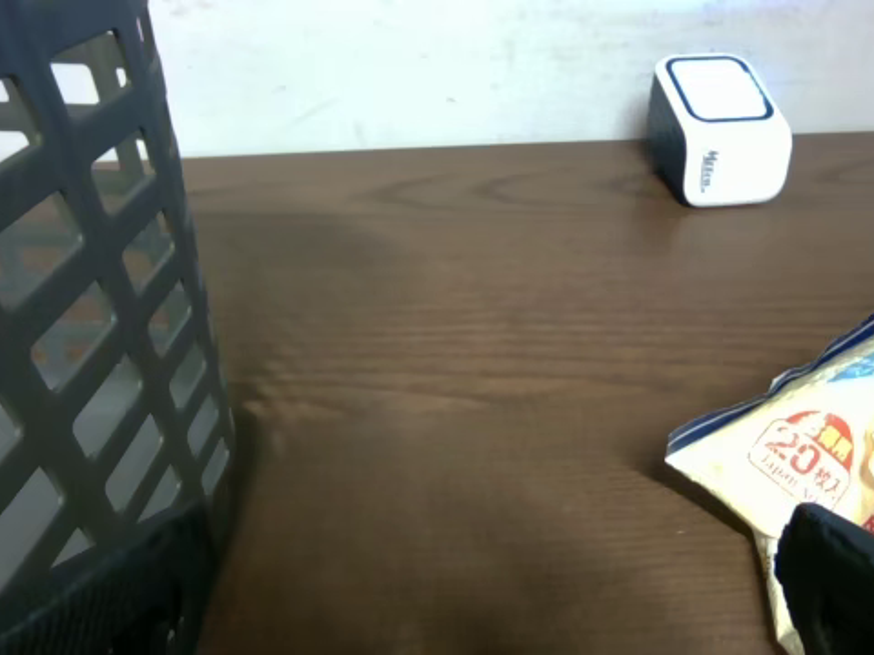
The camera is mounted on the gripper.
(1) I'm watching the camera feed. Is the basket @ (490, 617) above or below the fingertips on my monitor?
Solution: below
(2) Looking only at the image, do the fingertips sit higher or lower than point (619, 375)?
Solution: lower
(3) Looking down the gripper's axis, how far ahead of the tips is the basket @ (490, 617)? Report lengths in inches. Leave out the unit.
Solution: 3.2
